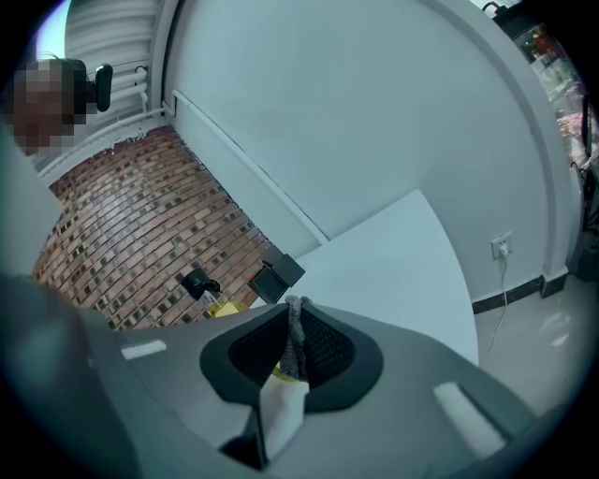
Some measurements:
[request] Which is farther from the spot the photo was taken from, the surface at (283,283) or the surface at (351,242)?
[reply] the surface at (283,283)
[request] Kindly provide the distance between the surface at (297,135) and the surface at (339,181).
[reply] 8.9 inches
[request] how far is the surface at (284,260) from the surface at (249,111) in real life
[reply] 25.1 inches
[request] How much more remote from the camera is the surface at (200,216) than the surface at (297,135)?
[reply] 13.0 inches
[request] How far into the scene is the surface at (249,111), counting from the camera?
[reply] 18.2 inches
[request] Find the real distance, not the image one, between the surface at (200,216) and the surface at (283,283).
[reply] 26.6 inches
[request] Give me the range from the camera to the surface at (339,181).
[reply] 18.2 inches
